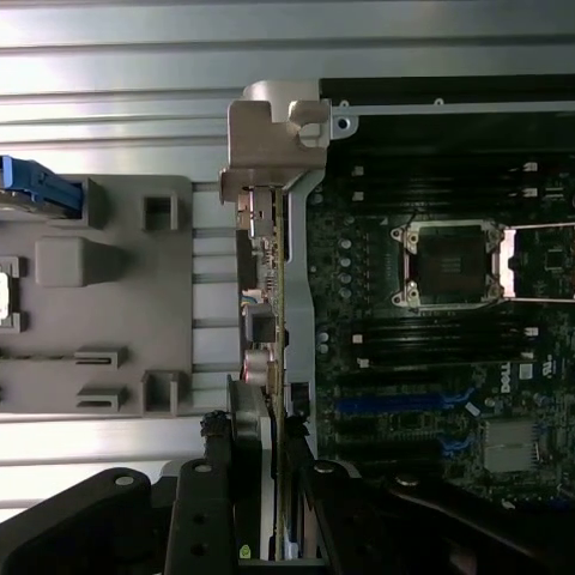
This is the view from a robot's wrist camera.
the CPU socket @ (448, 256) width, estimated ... 81 millimetres
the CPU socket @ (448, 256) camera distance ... 396 millimetres
